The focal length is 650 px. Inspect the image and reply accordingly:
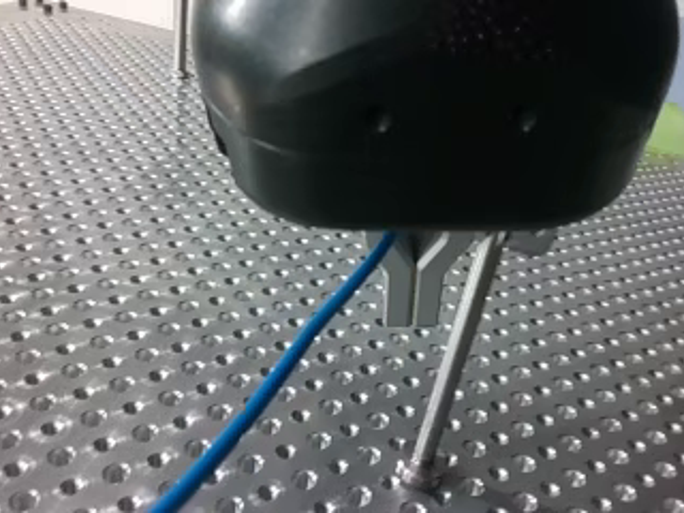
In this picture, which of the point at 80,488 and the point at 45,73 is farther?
the point at 45,73

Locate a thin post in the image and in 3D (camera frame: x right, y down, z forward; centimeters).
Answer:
(449,370), at (3.6, 3.8, 21.5)

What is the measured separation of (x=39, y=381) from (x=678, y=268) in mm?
399

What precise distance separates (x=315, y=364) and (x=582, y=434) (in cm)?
12.0

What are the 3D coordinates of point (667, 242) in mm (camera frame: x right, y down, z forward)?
(243, -10, 479)

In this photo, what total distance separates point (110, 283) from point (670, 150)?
0.628 m

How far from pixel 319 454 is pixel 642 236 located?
34.7cm

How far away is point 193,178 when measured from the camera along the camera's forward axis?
0.432 metres

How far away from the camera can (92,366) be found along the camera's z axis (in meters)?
0.263

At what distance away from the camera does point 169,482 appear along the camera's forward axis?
0.723 ft

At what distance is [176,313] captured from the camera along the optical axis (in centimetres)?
30.2

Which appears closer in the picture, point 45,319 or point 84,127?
point 45,319

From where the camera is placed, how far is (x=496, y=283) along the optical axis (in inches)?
15.00

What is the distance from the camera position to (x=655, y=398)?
306mm

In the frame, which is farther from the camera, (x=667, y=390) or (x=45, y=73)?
(x=45, y=73)

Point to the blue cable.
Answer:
[278,375]

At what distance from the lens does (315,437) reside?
0.251 m

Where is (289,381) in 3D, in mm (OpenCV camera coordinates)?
(-22, 53, 273)

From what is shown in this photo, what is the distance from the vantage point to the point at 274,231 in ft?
1.276
